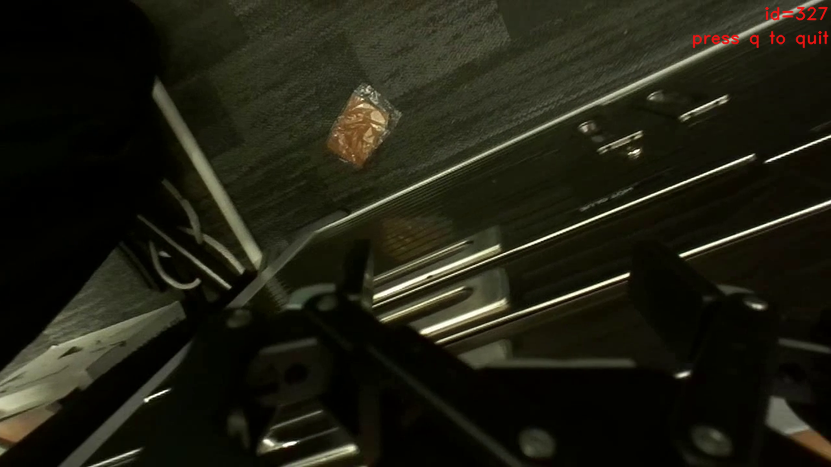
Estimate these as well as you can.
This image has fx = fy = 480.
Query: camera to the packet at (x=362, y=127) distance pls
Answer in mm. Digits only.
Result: 1181
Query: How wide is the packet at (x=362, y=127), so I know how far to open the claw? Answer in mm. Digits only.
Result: 127
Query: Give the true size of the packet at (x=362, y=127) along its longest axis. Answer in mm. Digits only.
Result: 187
